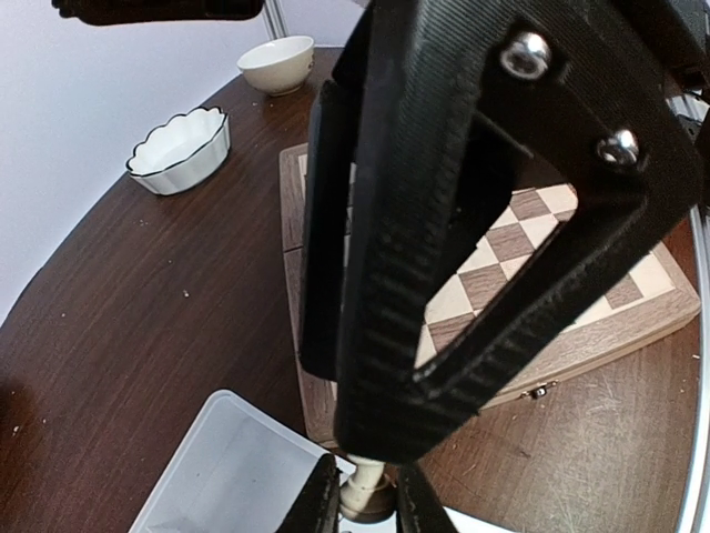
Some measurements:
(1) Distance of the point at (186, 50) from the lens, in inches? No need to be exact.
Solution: ~20 inches
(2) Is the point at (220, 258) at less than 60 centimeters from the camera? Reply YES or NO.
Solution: YES
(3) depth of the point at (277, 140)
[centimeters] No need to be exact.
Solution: ~42 centimeters
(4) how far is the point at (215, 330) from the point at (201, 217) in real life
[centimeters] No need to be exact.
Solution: ~15 centimeters
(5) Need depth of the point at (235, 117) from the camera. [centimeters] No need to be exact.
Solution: ~49 centimeters
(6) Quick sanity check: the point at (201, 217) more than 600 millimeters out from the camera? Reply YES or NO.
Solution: NO
